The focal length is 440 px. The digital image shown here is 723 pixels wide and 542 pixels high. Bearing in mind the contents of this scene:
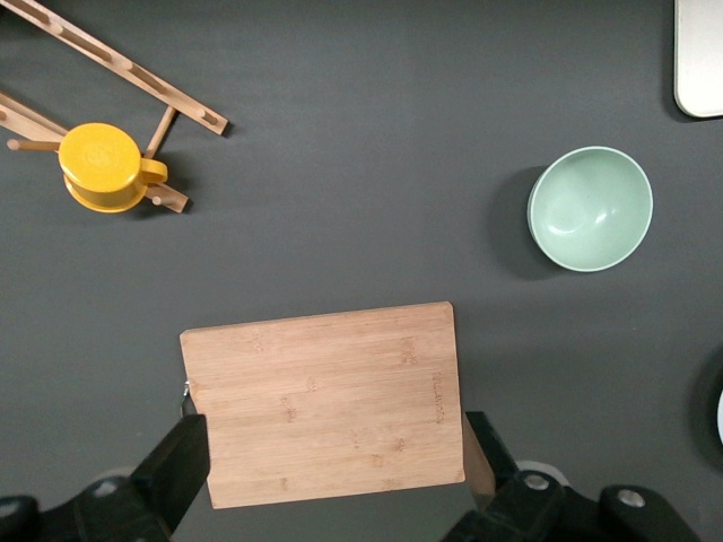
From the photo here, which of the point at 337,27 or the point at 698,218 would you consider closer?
the point at 337,27

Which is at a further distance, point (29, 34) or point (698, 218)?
point (698, 218)

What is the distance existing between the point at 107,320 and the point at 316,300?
256 millimetres

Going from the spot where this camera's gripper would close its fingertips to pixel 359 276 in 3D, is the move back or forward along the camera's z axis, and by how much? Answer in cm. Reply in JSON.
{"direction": "forward", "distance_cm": 36.3}

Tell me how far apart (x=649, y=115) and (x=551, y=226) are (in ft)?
0.552

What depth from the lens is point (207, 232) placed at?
516 millimetres

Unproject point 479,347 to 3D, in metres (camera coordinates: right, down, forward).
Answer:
(0.143, 0.089, 0.545)

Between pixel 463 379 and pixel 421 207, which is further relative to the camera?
pixel 463 379

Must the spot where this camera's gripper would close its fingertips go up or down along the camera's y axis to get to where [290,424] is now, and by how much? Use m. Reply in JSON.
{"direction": "down", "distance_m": 0.123}

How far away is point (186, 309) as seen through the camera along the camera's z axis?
1.740 feet

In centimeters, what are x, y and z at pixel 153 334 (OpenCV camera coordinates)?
(-26.0, 7.2, 53.4)

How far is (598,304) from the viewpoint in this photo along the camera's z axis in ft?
1.767

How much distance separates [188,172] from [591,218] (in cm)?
47.4

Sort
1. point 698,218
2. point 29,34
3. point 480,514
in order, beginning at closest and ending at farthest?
point 480,514, point 29,34, point 698,218

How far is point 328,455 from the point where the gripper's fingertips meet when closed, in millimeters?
423

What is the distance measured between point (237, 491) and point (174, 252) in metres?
0.314

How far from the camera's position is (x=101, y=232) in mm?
513

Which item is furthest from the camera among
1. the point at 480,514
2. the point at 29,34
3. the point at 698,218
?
the point at 698,218

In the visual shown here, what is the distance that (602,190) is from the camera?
499mm

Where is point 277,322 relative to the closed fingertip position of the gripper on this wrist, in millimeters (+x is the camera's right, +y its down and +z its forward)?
(-95, -6, 361)

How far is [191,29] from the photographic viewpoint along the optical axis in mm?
480

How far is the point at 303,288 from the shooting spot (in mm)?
529

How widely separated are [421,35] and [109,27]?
0.346m

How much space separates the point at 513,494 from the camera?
3.97 inches

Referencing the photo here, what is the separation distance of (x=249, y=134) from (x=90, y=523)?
0.466m

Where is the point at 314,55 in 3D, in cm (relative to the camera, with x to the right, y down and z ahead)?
(-5.6, -24.6, 48.7)

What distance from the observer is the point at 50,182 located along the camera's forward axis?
503 mm
